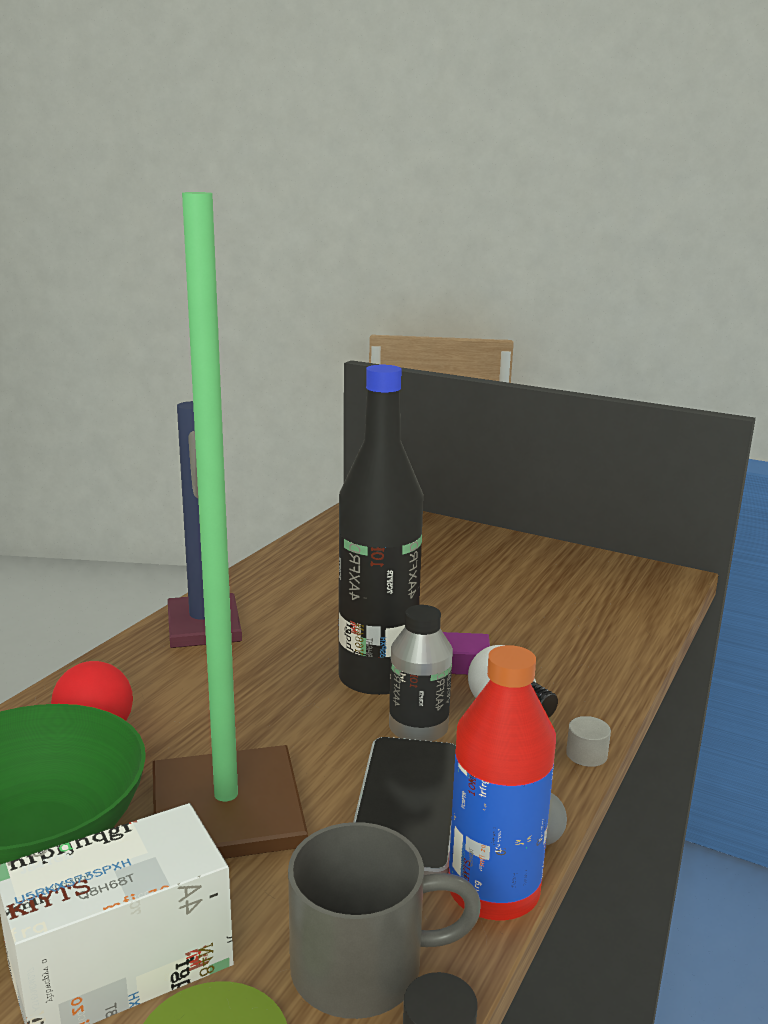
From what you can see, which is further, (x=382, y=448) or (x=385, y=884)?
(x=382, y=448)

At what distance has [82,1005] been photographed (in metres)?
0.556

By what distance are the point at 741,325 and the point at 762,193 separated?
14.70 inches

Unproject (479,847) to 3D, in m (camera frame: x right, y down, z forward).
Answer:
(0.062, 0.219, 0.629)

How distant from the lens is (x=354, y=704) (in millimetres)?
886

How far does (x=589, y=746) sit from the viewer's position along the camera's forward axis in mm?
798

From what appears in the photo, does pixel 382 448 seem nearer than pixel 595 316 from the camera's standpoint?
Yes

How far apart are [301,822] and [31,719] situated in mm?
234

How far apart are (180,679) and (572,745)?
37.1cm

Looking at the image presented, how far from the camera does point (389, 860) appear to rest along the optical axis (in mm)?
620

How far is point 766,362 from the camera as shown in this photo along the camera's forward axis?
2900mm

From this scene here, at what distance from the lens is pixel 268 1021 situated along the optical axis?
0.564m

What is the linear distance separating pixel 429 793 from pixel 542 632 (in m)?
0.311

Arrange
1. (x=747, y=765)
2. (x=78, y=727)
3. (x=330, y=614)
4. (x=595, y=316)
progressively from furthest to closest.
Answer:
1. (x=595, y=316)
2. (x=747, y=765)
3. (x=330, y=614)
4. (x=78, y=727)

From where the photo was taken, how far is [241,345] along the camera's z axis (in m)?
3.025

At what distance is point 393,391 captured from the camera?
821 millimetres

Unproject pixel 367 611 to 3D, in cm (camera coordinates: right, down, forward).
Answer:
(-1.5, 9.0, 87.1)
